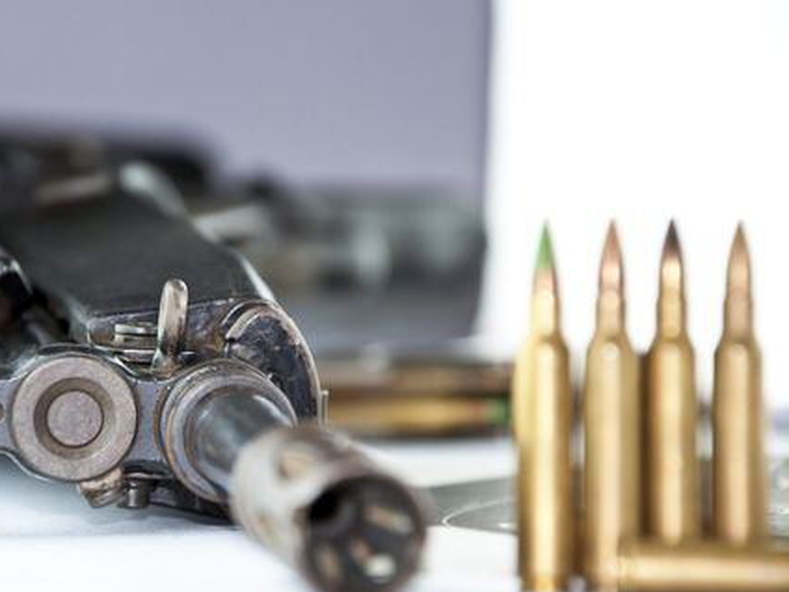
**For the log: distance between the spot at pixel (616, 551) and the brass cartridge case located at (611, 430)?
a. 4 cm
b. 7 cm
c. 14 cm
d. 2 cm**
d.

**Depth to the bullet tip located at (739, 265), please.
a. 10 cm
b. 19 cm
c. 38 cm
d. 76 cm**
c.

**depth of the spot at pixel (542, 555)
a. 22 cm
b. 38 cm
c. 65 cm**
b.

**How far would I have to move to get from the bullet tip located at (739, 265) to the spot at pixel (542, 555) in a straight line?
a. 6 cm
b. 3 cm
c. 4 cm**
a.

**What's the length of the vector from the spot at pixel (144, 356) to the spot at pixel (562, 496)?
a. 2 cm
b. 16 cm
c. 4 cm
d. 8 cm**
d.

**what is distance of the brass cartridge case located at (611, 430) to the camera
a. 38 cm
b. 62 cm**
a.

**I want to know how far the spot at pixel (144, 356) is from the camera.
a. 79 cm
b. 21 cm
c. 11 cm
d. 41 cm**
d.

